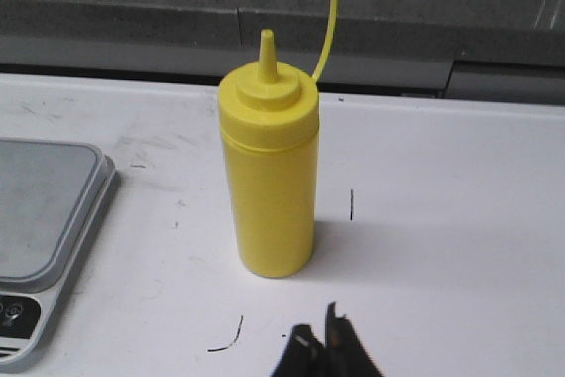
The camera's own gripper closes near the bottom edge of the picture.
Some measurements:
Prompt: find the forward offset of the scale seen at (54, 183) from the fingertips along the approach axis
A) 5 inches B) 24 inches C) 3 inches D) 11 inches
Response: D) 11 inches

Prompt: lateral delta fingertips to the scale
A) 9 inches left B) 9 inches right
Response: A) 9 inches left

